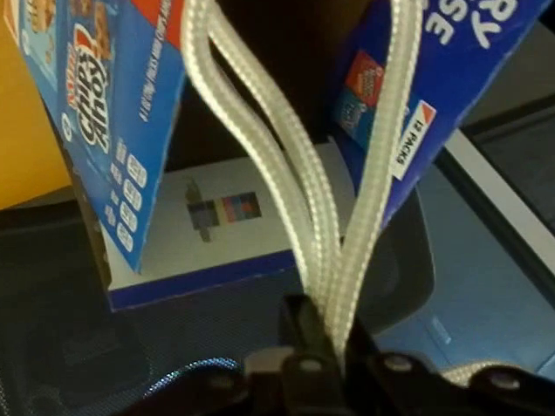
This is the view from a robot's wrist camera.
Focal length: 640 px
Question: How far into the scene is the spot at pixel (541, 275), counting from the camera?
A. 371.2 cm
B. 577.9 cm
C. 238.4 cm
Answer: C

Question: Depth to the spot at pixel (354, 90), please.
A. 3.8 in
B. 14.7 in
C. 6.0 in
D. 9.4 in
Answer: B

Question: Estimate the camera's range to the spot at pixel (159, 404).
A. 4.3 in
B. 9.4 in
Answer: A

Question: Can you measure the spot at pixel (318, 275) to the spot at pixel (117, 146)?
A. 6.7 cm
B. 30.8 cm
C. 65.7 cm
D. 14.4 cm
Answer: D

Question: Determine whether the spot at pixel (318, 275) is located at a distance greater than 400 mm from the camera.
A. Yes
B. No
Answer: B

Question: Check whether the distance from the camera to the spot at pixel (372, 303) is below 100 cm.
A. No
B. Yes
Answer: B

